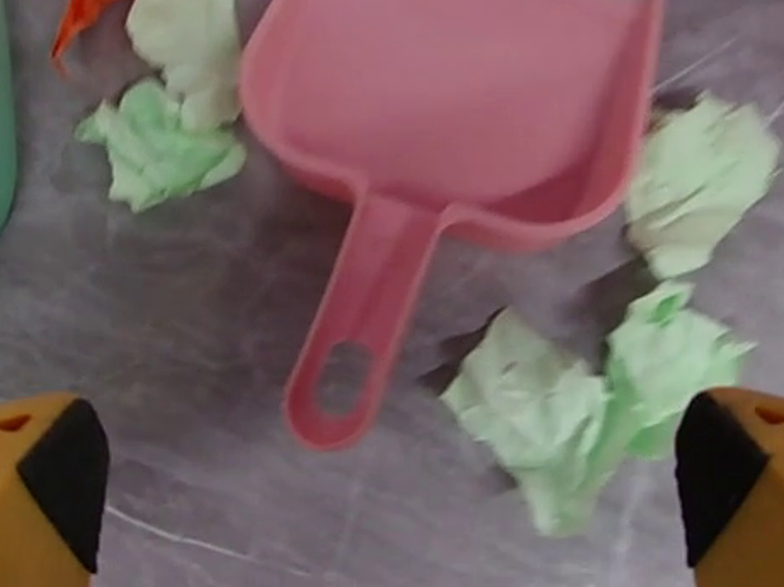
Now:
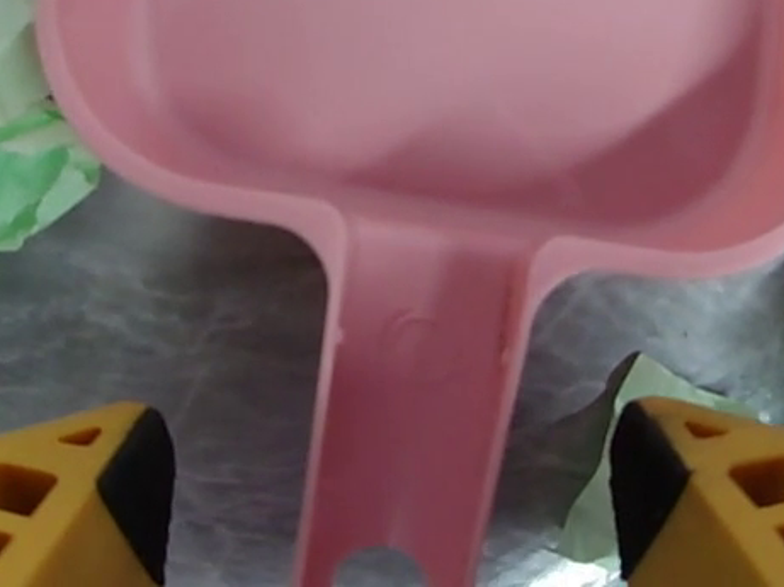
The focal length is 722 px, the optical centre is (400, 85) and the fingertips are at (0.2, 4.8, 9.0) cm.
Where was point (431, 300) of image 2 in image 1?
[397, 232]
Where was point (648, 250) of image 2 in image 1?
[498, 217]
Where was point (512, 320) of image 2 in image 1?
[429, 237]
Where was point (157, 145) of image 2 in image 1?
[282, 149]
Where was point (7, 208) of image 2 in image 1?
[185, 174]
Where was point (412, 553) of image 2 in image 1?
[365, 339]
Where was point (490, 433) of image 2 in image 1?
[409, 286]
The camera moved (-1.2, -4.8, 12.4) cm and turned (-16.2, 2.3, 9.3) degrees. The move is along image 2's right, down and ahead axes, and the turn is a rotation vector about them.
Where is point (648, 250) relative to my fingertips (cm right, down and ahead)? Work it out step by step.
Same point in image 1: (498, 217)
Lens distortion: small
Without the rotation = (498, 217) rotated by (16.2, -2.3, -9.3) degrees = (471, -3)
Disparity in y = -3 - 250 = -253 px
Pixels from centre = -3 - 85 = -88 px
Depth = (focal length × move down - pixels from centre × move ahead) / disparity = (722 × (-4.8) - (-88) × 12.4) / (-253) = (-3465.6 - (-1091.2)) / (-253) = -2374.4 / (-253) = 9.4 cm
Right of the camera ≈ 3.5 cm
Down from the camera ≈ 2.3 cm
From the fingertips = (right, down, depth) - fingertips = (3.5, 2.3, 9.4) - (0.2, 4.8, 9.0) = (3.3, -2.5, 0.4) cm
Would closing now pinch that exact spot? no
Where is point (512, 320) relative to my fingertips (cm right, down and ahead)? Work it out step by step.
Same point in image 1: (429, 237)
Lens distortion: small
Without the rotation = (429, 237) rotated by (16.2, -2.3, -9.3) degrees = (407, 27)
Disparity in y = 27 - 320 = -293 px
Pixels from centre = 27 - 85 = -58 px
Depth = (focal length × move down - pixels from centre × move ahead) / disparity = (722 × (-4.8) - (-58) × 12.4) / (-293) = (-3465.6 - (-719.2)) / (-293) = -2746.4 / (-293) = 9.4 cm
Right of the camera ≈ 1.5 cm
Down from the camera ≈ 3.2 cm
From the fingertips = (right, down, depth) - fingertips = (1.5, 3.2, 9.4) - (0.2, 4.8, 9.0) = (1.3, -1.6, 0.4) cm
Would closing now pinch that exact spot? maybe
